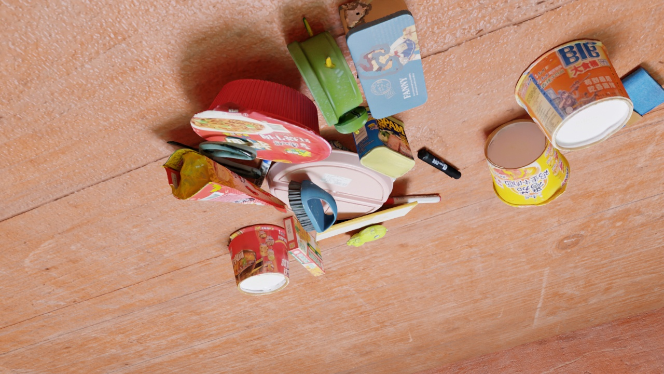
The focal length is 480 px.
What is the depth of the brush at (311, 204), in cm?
83.0
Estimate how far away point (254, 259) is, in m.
0.961
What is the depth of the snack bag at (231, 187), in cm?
76.2
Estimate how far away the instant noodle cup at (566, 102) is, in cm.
74.8
